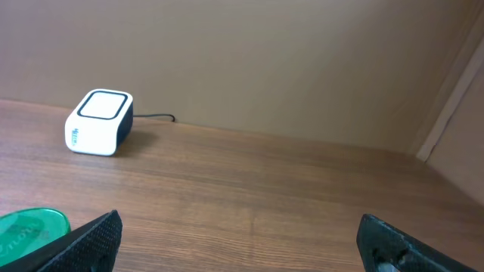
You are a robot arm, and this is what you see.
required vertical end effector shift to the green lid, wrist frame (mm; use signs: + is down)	81
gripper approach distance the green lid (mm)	78
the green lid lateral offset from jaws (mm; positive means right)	-171
